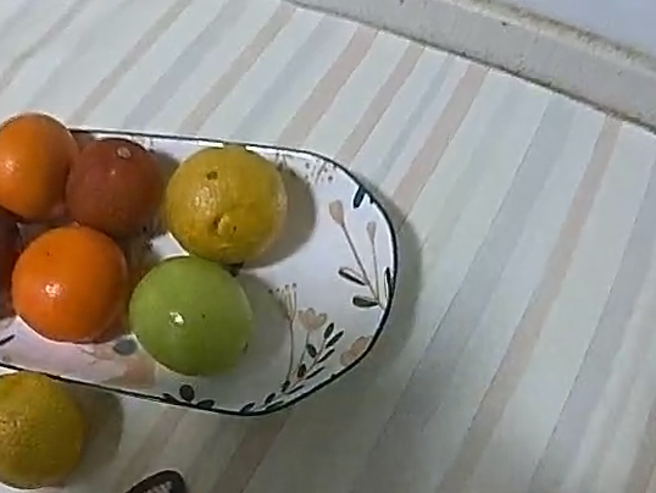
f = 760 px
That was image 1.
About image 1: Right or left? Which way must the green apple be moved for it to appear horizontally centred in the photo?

right

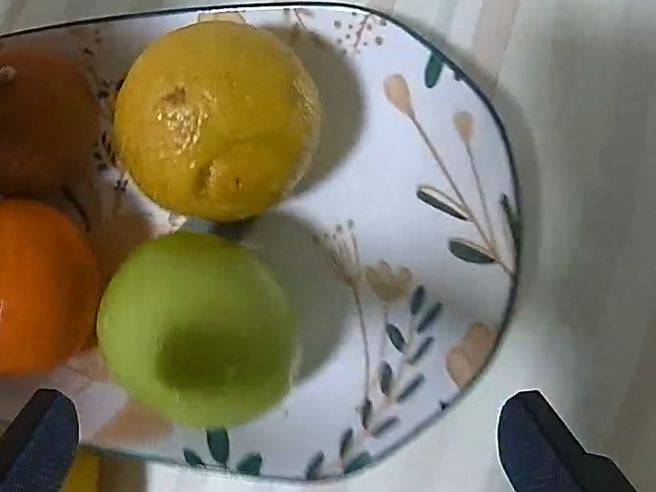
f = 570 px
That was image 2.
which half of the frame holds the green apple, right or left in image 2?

left

